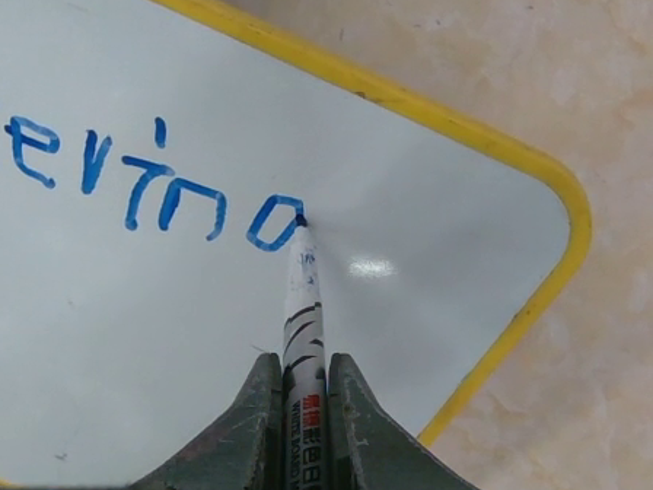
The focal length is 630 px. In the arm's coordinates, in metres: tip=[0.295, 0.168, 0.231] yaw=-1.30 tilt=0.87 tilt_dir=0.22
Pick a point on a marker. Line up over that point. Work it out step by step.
Marker: at (305, 410)
Where the gripper would land: (294, 313)
Offset right in the image ≈ -0.003 m
Offset up in the image ≈ -0.001 m
Image right, in the arm's axes = (cos(yaw), sin(yaw)) = (cos(-1.30), sin(-1.30)) = (0.267, -0.964)
Image up, in the arm's axes = (-sin(yaw), cos(yaw)) = (0.964, 0.267)
Move = offset right × image right + offset up × image up = -0.003 × (0.267, -0.964) + (-0.001) × (0.964, 0.267) = (-0.002, 0.003) m
Goal = tip + move = (0.295, 0.168) + (-0.002, 0.003) = (0.293, 0.171) m
Length of the move = √((-0.002)² + 0.003²) = 0.004 m
Already lined up (within 0.02 m)? 0.004 < 0.02, so yes
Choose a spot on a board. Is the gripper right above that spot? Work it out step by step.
Board: at (31, 145)
Where the gripper would land: (294, 313)
Offset right in the image ≈ -0.086 m
Offset up in the image ≈ 0.062 m
Image right, in the arm's axes = (cos(yaw), sin(yaw)) = (cos(-1.30), sin(-1.30)) = (0.267, -0.964)
Image up, in the arm's axes = (-sin(yaw), cos(yaw)) = (0.964, 0.267)
Move = offset right × image right + offset up × image up = -0.086 × (0.267, -0.964) + 0.062 × (0.964, 0.267) = (0.037, 0.099) m
Goal = tip + move = (0.295, 0.168) + (0.037, 0.099) = (0.332, 0.267) m
Length of the move = √(0.037² + 0.099²) = 0.106 m
Lined up (within 0.02 m)? 0.106 ≥ 0.02, so no
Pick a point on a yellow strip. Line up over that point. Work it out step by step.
Yellow strip: at (331, 72)
Where the gripper would land: (294, 313)
Offset right in the image ≈ 0.006 m
Offset up in the image ≈ 0.076 m
Image right, in the arm's axes = (cos(yaw), sin(yaw)) = (cos(-1.30), sin(-1.30)) = (0.267, -0.964)
Image up, in the arm's axes = (-sin(yaw), cos(yaw)) = (0.964, 0.267)
Move = offset right × image right + offset up × image up = 0.006 × (0.267, -0.964) + 0.076 × (0.964, 0.267) = (0.075, 0.015) m
Goal = tip + move = (0.295, 0.168) + (0.075, 0.015) = (0.370, 0.183) m
Length of the move = √(0.075² + 0.015²) = 0.076 m
Already lined up (within 0.02 m)? 0.076 ≥ 0.02, so no
